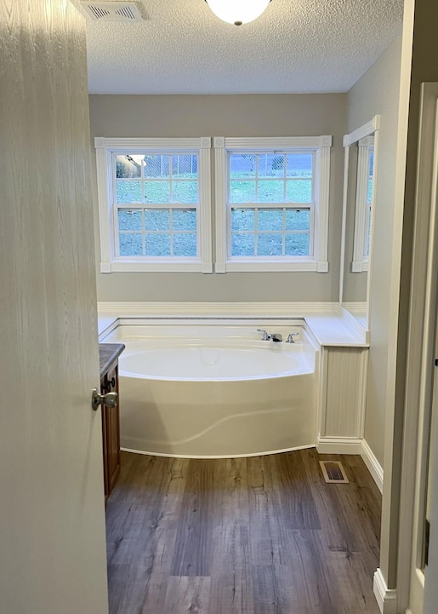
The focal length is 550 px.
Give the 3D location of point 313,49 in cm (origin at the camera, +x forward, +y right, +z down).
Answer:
(329, 56, -152)

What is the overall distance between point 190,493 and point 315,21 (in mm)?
2604

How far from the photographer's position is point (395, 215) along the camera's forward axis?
6.77ft

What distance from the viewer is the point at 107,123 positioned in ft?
15.4

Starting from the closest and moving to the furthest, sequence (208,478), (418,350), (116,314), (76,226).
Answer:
(76,226) < (418,350) < (208,478) < (116,314)

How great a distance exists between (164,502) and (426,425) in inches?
63.2

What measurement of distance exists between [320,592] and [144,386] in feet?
5.75

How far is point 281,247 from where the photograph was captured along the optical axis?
489cm

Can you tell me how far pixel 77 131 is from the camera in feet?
4.58

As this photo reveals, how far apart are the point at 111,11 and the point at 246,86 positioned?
1812 millimetres

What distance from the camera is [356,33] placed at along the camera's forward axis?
117 inches

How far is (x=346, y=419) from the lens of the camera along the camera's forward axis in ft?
12.0

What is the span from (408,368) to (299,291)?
2.83 metres

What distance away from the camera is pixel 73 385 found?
4.41 ft

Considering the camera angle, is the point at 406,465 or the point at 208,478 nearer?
the point at 406,465

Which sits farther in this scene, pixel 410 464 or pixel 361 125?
pixel 361 125

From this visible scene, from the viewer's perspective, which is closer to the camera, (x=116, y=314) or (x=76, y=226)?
(x=76, y=226)

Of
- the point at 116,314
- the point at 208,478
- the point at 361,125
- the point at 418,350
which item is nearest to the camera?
the point at 418,350

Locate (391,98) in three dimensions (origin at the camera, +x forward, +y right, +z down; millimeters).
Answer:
(3181, 995, -1198)

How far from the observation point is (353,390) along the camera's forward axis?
11.8 ft

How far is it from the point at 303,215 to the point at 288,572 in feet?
10.4

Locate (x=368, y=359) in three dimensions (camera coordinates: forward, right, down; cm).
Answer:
(353, 97, 34)

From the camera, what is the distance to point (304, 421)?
3.76m
